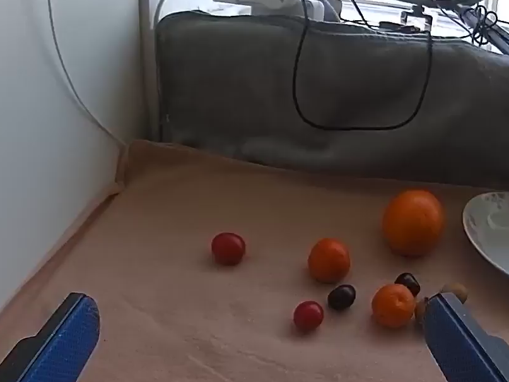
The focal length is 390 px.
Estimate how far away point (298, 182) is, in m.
0.491
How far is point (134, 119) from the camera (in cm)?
49.0
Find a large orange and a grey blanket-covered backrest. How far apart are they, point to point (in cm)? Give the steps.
Large orange: pixel (414, 214), depth ≈ 35.5 cm
Grey blanket-covered backrest: pixel (498, 120), depth ≈ 40.6 cm
Gap in the image plane ≈ 17.6 cm
Depth gap = 40.6 − 35.5 = 5.1 cm
Total distance = √(gap in the image plane² + depth gap²) = √(17.6² + 5.1²) = 18.3 cm
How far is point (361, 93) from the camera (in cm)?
43.3
